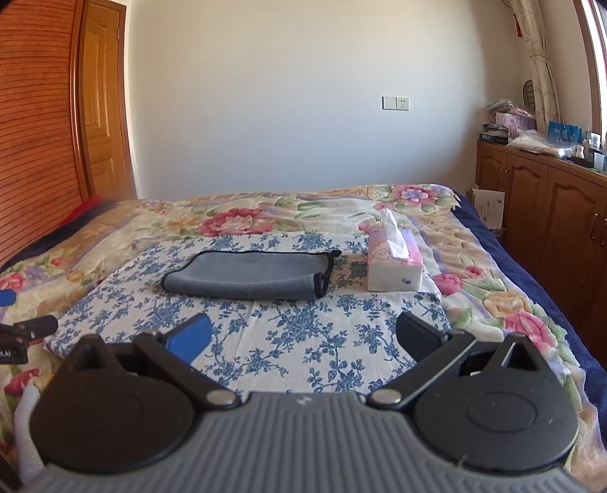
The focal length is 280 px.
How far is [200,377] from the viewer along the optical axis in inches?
2.46

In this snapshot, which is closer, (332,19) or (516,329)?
(516,329)

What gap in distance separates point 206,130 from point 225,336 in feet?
5.62

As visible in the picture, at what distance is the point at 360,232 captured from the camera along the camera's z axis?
0.73 metres

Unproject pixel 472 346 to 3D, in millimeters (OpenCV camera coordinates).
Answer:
(54, 32, 75)

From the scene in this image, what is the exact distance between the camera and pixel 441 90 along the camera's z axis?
142.0cm

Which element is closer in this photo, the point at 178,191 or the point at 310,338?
the point at 310,338

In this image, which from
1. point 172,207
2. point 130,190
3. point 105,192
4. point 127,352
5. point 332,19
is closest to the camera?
point 127,352

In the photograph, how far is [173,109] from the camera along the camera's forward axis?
1639 mm

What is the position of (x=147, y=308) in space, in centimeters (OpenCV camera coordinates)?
(-26.9, 10.1, 41.7)

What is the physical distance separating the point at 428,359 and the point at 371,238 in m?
0.45

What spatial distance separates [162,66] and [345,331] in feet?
6.88

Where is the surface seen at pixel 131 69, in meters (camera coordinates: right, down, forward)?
(-1.317, -1.360, 1.499)

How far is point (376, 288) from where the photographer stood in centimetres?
43.9

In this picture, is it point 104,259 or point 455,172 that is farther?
point 455,172

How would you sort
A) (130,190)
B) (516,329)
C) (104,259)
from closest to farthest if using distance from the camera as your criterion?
(516,329)
(104,259)
(130,190)

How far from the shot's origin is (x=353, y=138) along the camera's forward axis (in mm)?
1637

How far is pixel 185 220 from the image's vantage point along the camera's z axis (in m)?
0.93

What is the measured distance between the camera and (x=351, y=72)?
146.0 cm

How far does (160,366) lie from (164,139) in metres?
2.10

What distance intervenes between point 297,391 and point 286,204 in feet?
2.53

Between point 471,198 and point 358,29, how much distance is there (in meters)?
1.26

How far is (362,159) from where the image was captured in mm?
1685
